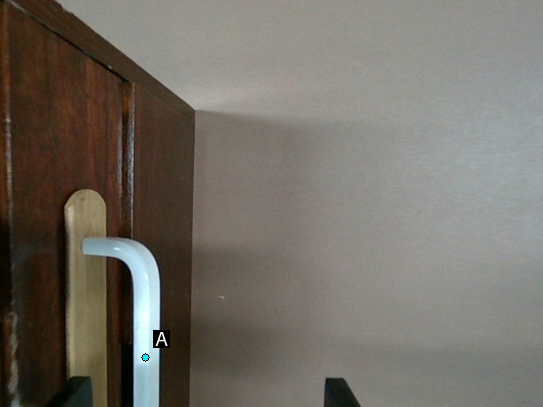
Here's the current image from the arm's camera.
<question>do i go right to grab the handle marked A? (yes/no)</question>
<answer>No.</answer>
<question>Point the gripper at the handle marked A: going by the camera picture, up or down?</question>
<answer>Up.</answer>
